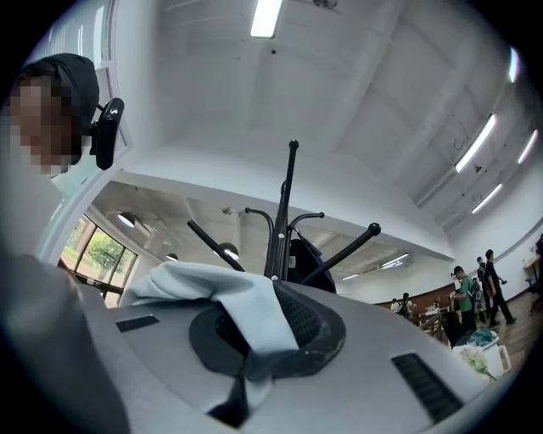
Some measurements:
lens-to-rack seen at 284,213 distance:
1.0 ft
the surface at 267,181 distance from viewpoint:
4.0 ft
depth reading for the surface at 198,160:
3.9 ft
estimated 3D distance, the surface at 267,181 to the surface at 272,241:
3.4 ft
spatial distance the surface at 349,205 to the rack seen at 284,213:
4.4 ft
